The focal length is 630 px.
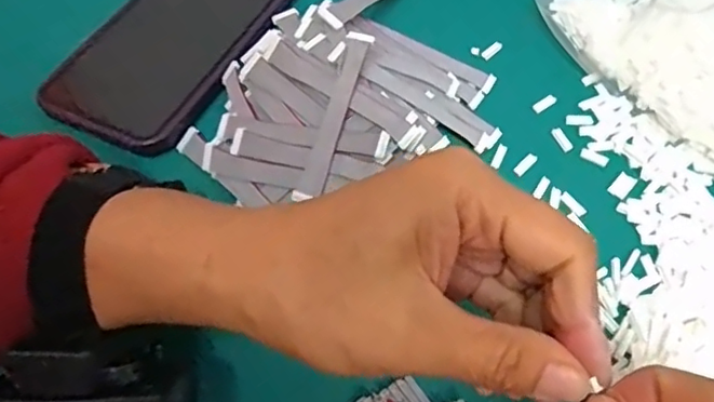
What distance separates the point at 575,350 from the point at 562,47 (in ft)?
0.724

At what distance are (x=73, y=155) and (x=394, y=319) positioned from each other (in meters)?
0.143

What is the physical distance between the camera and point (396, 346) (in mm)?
176

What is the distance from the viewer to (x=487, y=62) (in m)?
0.350

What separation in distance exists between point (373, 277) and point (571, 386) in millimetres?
66

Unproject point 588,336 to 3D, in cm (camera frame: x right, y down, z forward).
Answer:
(6.7, 3.9, 17.7)

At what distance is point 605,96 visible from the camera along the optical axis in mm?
326

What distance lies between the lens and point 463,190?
180mm

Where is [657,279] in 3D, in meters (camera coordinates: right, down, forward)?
(0.136, 0.036, 0.273)

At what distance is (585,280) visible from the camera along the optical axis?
6.98 inches

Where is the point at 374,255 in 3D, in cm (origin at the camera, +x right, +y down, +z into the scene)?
(0.5, 1.5, 17.8)

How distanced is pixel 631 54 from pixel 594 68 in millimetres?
24

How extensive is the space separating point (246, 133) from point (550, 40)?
0.180m

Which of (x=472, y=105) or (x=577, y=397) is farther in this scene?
(x=472, y=105)

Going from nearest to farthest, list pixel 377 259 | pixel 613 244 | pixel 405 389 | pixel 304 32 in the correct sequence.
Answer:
pixel 377 259 → pixel 405 389 → pixel 613 244 → pixel 304 32

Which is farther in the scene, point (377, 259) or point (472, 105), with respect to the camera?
point (472, 105)

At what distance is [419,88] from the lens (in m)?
0.315

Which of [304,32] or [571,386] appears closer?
[571,386]

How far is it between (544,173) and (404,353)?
0.541 ft

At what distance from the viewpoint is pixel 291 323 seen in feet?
0.605

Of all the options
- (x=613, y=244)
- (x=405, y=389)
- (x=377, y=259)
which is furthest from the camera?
(x=613, y=244)

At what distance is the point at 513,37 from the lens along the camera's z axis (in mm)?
358

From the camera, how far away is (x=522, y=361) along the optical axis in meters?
0.177
